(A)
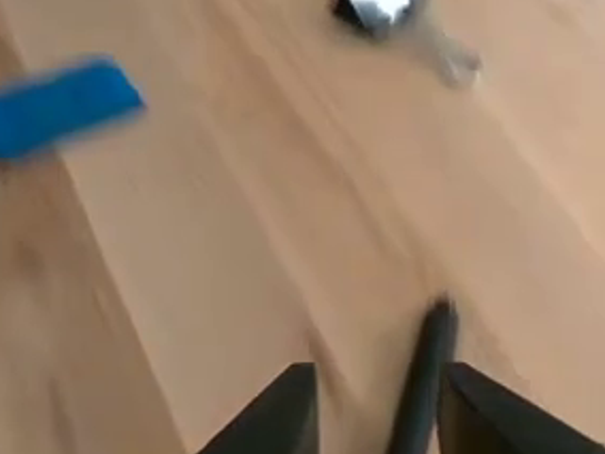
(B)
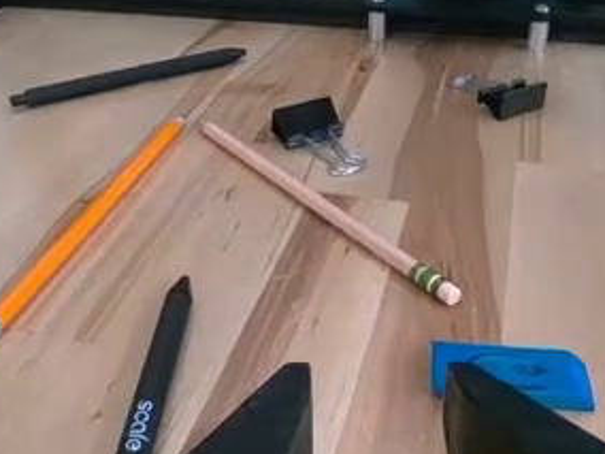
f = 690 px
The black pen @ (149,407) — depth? 20.4 cm
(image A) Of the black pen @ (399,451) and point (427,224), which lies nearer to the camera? the black pen @ (399,451)
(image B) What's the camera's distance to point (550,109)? 37.5 cm
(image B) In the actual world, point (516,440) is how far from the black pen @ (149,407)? 15.0 cm
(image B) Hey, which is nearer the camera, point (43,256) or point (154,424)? point (154,424)
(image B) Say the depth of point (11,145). 36.2 cm
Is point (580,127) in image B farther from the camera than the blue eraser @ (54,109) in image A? yes
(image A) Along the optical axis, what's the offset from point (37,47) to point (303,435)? -14.8 cm
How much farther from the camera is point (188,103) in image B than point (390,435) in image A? 22.7 cm
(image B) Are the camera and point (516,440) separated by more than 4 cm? yes
